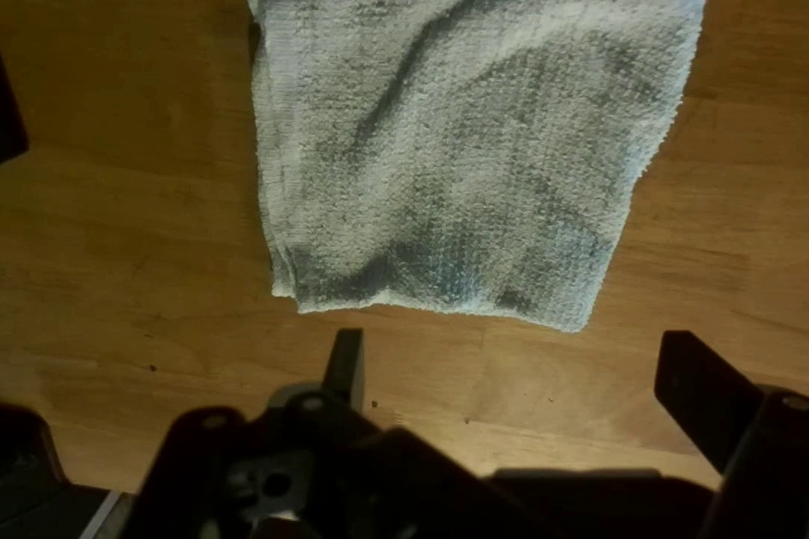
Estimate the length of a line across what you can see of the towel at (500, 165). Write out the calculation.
Physical size ≈ 18.9 cm
Endpoints: (258, 165), (646, 165)
Size in the image = 646 - 258 = 388 px
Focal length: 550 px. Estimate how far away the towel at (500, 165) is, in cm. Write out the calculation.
Depth = focal length · physical size / size in the image = 550 · 18.9 / 388 = 26.8 cm
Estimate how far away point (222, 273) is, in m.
0.349
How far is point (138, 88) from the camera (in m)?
0.289
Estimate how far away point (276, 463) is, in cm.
11.1
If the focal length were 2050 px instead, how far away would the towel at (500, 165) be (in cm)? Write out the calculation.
Depth = focal length · physical size / size in the image = 2050 · 18.9 / 388 = 99.9 cm
